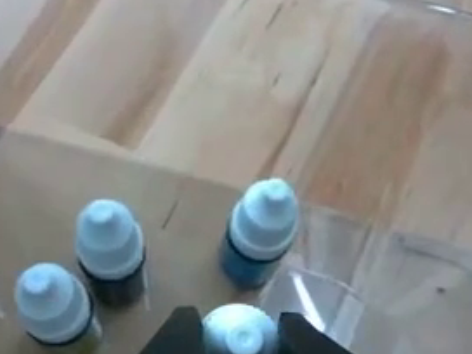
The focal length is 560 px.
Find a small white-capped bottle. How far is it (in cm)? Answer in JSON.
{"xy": [61, 325], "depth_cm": 13.6}
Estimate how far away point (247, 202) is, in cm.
14.5
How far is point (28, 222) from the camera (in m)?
0.185
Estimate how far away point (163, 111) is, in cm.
20.4
